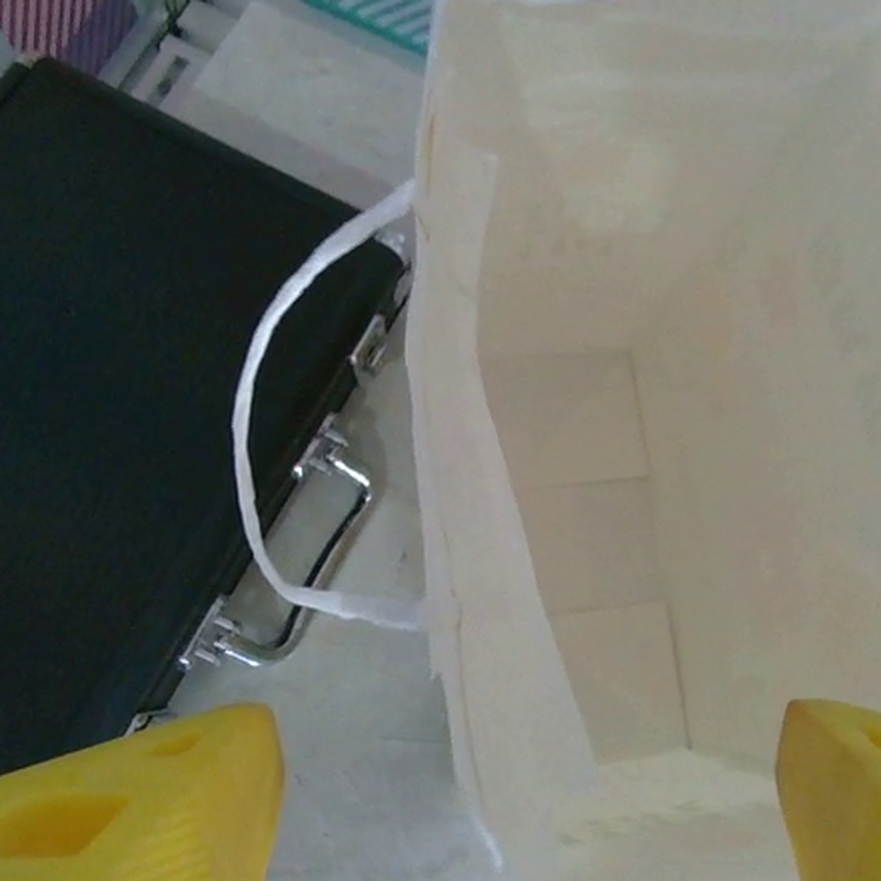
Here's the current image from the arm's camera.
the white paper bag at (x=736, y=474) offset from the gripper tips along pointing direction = 21.0 cm
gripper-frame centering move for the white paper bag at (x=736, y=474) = 8.6 cm to the right / 7.5 cm down
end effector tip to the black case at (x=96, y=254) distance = 33.0 cm
